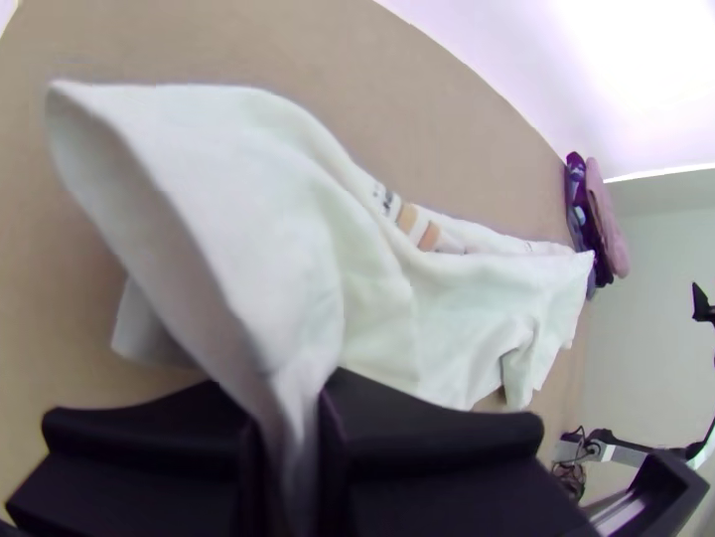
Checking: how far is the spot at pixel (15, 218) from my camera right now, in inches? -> That's 3.9 in.
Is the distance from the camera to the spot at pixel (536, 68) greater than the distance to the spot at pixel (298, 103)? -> yep
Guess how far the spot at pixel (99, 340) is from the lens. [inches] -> The spot at pixel (99, 340) sits about 5.0 in away.
